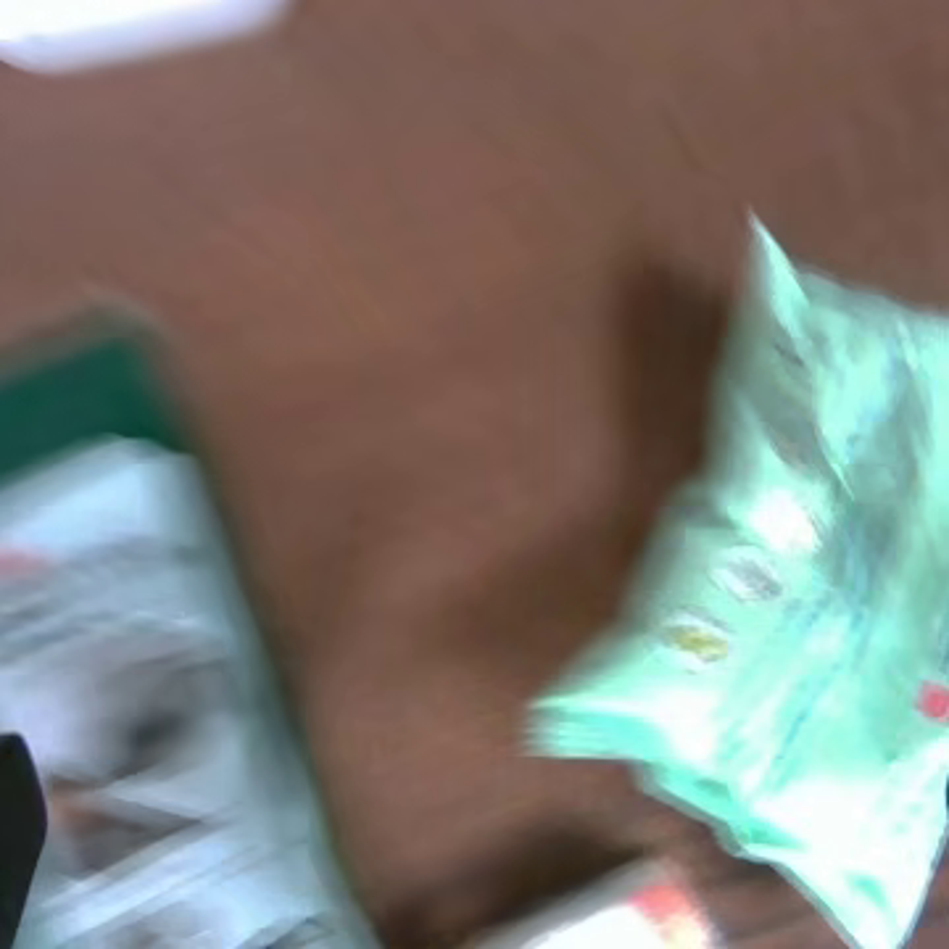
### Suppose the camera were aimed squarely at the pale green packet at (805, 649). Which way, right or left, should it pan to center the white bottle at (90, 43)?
left

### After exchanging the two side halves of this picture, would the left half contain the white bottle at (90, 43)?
no

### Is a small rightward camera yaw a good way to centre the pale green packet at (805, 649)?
yes

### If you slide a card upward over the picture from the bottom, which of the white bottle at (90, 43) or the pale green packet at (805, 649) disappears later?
the white bottle

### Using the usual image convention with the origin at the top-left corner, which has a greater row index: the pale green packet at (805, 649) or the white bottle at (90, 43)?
the pale green packet

